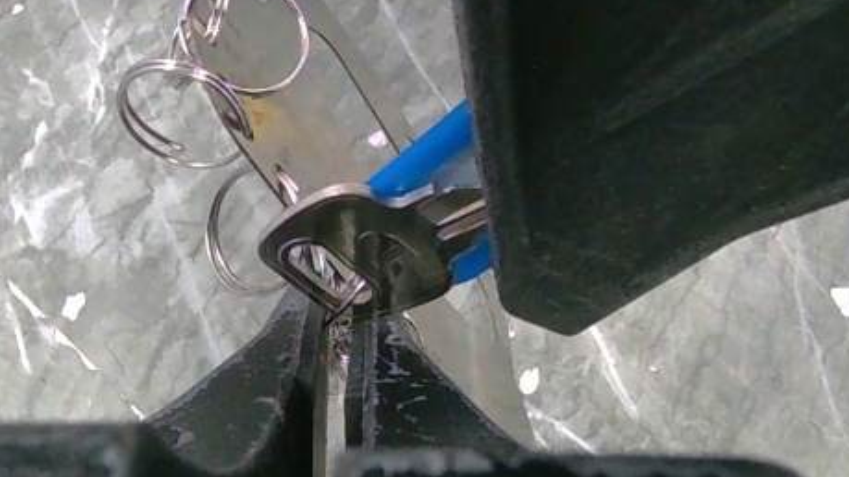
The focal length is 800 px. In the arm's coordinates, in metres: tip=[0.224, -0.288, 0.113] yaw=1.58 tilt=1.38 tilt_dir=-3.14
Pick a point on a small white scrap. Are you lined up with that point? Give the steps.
Small white scrap: pixel (844, 296)
Where the gripper would land if it went straight down: (353, 409)
Offset right in the image ≈ 0.155 m
Offset up in the image ≈ 0.037 m
Image right, in the arm's axes = (cos(yaw), sin(yaw)) = (cos(1.58), sin(1.58)) = (-0.009, 1.000)
Image up, in the arm's axes = (-sin(yaw), cos(yaw)) = (-1.000, -0.009)
Move = offset right · image right + offset up · image up = 0.155 · (-0.009, 1.000) + 0.037 · (-1.000, -0.009) = (-0.038, 0.155) m
Target = tip + move = (0.224, -0.288) + (-0.038, 0.155) = (0.186, -0.133) m
Length of the move = √((-0.038)² + 0.155²) = 0.160 m
Lined up (within 0.02 m)? 0.160 ≥ 0.02, so no
